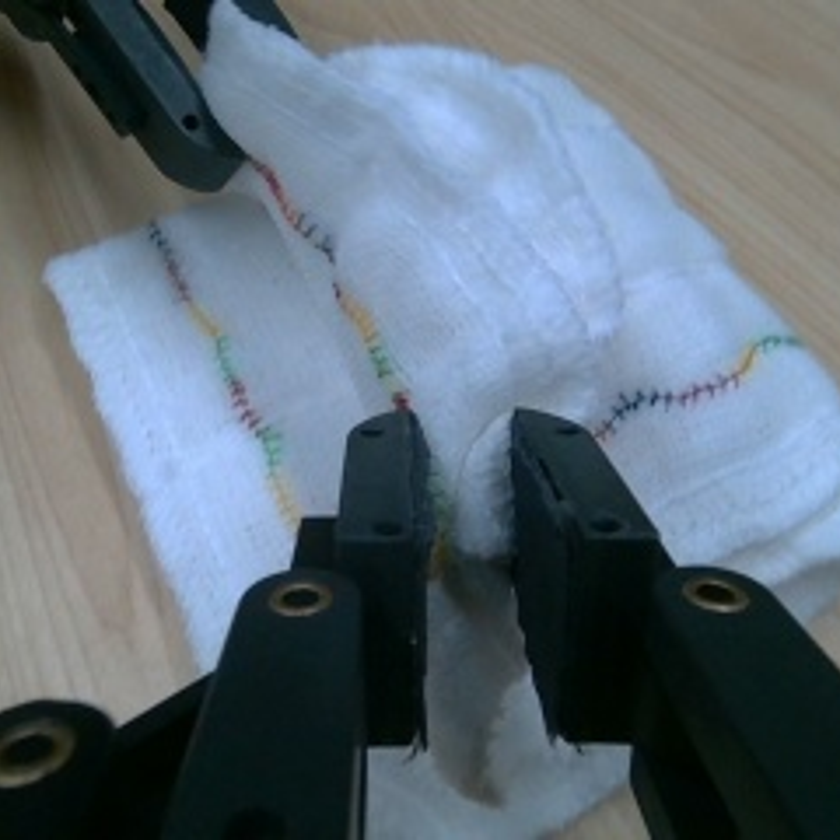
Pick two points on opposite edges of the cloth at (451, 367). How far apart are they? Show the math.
Physical size: about 13.3 cm
Opposite edges: (177, 597), (666, 189)
Size in pixels = sqrt((666 - 177)^2 + (597 - 189)^2) = 637 px
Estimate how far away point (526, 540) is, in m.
0.088
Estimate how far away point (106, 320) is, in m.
0.179
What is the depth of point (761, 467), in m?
0.134
